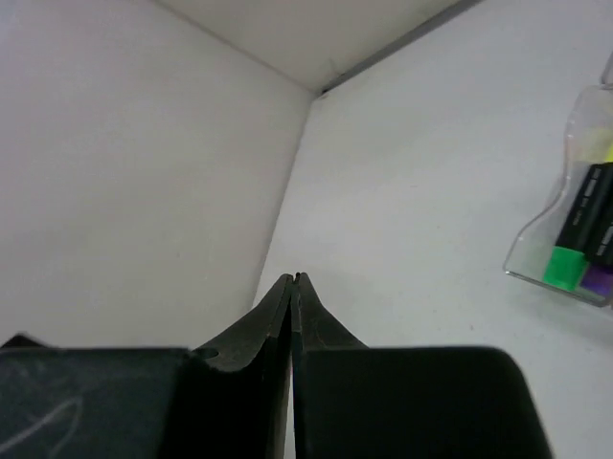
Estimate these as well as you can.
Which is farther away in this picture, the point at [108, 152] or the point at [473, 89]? The point at [108, 152] is the farther one.
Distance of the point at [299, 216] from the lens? It's roughly 77.3cm from the lens.
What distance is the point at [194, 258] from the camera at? Somewhere near 77.3cm.
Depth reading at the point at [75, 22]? 67.0cm, roughly.
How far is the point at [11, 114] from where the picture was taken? I'd estimate 62.2cm.
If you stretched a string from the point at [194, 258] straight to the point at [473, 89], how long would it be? About 58.1cm, straight-line.
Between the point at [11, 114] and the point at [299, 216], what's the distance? That's roughly 52.4cm.
